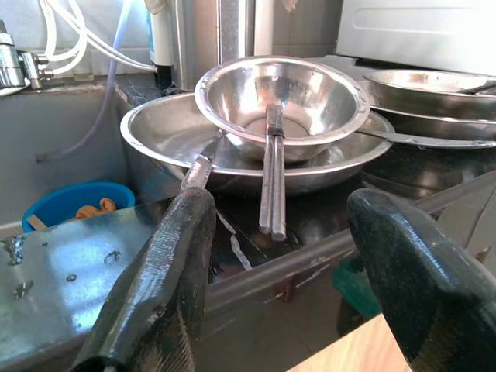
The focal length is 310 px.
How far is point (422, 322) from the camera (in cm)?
6.3
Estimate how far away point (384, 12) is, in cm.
50.9
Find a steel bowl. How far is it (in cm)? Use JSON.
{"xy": [324, 102], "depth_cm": 24.5}
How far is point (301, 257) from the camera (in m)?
0.160
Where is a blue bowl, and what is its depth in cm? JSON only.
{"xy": [59, 207], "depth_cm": 52.7}
